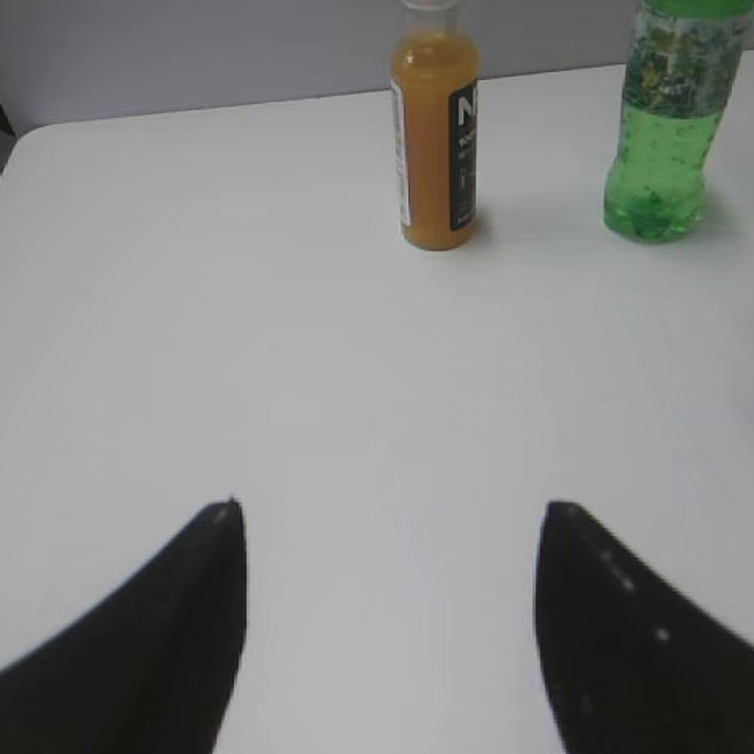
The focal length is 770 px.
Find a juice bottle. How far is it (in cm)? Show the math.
Location: (435, 62)
Edge pixels: (396, 124), (475, 124)
Size in the image = 475 - 396 = 79 px
Physical size ≈ 4.3 cm
Distance from the camera = focal length × physical size / size in the image = 770 × 4.3 / 79 = 41.9 cm
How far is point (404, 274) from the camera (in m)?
0.467
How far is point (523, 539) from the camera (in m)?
0.342
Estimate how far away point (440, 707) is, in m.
0.295
